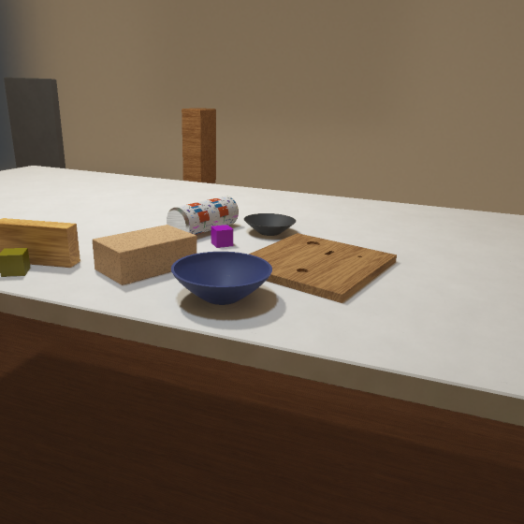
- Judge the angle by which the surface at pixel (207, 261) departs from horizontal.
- approx. 52 deg
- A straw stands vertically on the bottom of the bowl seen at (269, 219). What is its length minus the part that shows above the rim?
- approx. 1.8 cm
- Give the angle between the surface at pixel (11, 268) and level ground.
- approx. 90 deg
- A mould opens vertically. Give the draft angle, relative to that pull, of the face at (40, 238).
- approx. 0 deg
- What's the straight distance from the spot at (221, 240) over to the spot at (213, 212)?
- approx. 8.0 cm
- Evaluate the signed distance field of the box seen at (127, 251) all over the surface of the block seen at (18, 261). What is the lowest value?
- approx. 8.4 cm
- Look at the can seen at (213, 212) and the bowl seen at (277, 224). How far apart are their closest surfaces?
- approx. 1.8 cm
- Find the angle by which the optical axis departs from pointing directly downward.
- approx. 70 deg
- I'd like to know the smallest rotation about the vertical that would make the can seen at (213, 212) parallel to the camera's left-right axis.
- approx. 53 deg
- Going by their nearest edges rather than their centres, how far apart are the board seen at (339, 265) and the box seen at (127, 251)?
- approx. 4.8 cm
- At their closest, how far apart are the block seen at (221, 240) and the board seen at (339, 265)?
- approx. 6.0 cm
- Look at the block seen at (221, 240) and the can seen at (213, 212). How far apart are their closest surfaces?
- approx. 2.8 cm
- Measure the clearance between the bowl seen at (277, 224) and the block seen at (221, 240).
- approx. 4.6 cm
